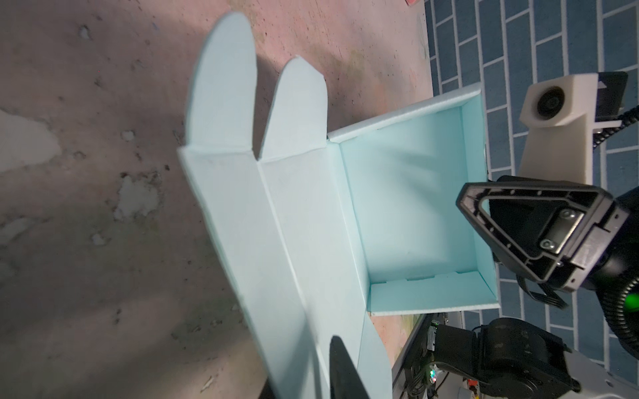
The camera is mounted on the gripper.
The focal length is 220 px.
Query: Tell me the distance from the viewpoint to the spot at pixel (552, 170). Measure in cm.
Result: Roughly 18.3 centimetres.
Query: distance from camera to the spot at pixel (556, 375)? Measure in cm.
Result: Roughly 25.5 centimetres.
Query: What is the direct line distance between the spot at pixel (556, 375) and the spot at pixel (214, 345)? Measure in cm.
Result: Roughly 37.5 centimetres.
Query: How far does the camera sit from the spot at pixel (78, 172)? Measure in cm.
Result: Roughly 8.3 centimetres.
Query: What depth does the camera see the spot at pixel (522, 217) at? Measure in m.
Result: Roughly 0.168 metres.
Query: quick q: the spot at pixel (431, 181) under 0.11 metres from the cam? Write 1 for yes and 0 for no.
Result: 0
